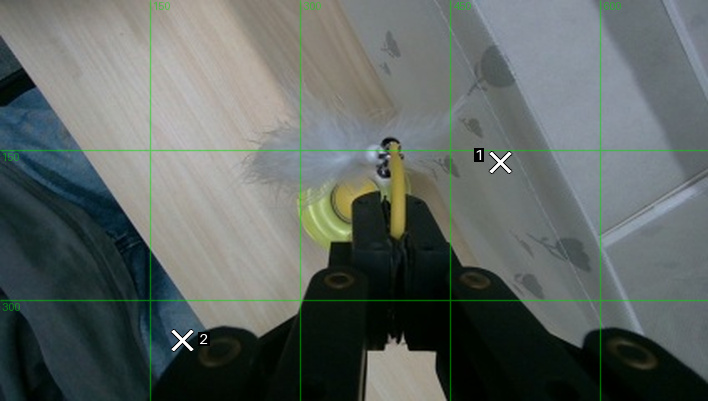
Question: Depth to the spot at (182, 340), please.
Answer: 38.1 cm

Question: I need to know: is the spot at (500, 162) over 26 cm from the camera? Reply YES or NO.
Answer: NO

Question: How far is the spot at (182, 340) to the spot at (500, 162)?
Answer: 36.1 cm

